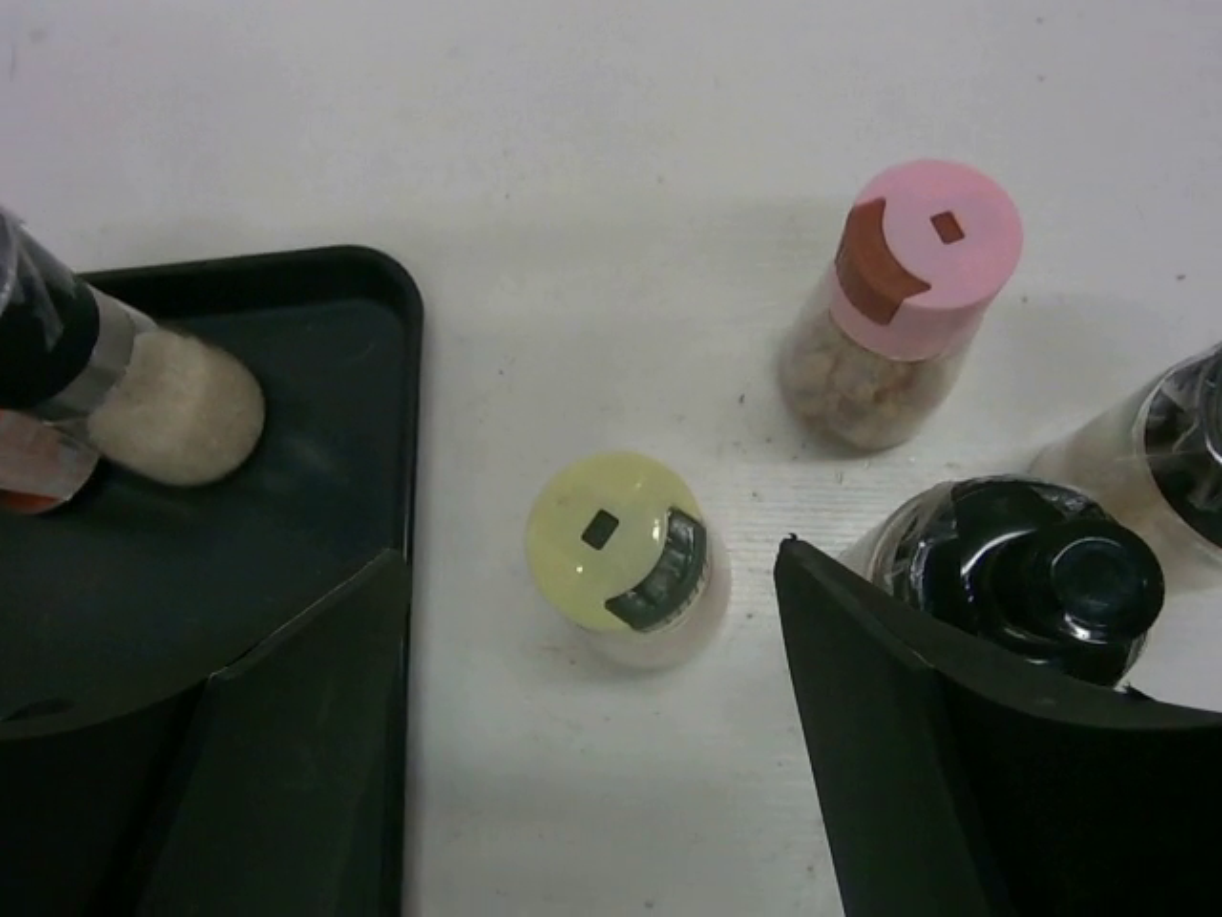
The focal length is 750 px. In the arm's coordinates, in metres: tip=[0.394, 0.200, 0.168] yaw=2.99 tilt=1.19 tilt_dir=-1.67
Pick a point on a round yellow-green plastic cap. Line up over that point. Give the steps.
Round yellow-green plastic cap: at (596, 530)
Going straight down, the gripper lands at: (617, 592)
Offset right in the picture ~ -0.005 m
Offset up in the picture ~ 0.015 m
Picture right, in the arm's axes = (cos(yaw), sin(yaw)) = (cos(2.99), sin(2.99)) = (-0.989, 0.151)
Picture up, in the arm's axes = (-sin(yaw), cos(yaw)) = (-0.151, -0.989)
Move = offset right * picture right + offset up * picture up = -0.005 * (-0.989, 0.151) + 0.015 * (-0.151, -0.989) = (0.003, -0.016) m
Goal = tip + move = (0.394, 0.200) + (0.003, -0.016) = (0.397, 0.184) m
Length of the move = sqrt(0.003**2 + (-0.016)**2) = 0.016 m
Lined up before the move (within 0.02 m)? 0.016 < 0.02, so yes
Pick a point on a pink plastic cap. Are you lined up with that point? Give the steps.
Pink plastic cap: at (930, 243)
Going straight down, the gripper lands at: (617, 592)
Offset right in the picture ~ 0.088 m
Offset up in the picture ~ 0.089 m
Picture right, in the arm's axes = (cos(yaw), sin(yaw)) = (cos(2.99), sin(2.99)) = (-0.989, 0.151)
Picture up, in the arm's axes = (-sin(yaw), cos(yaw)) = (-0.151, -0.989)
Move = offset right * picture right + offset up * picture up = 0.088 * (-0.989, 0.151) + 0.089 * (-0.151, -0.989) = (-0.100, -0.075) m
Goal = tip + move = (0.394, 0.200) + (-0.100, -0.075) = (0.294, 0.125) m
Length of the move = sqrt((-0.100)**2 + (-0.075)**2) = 0.125 m
Lined up (within 0.02 m)? 0.125 >= 0.02, so no
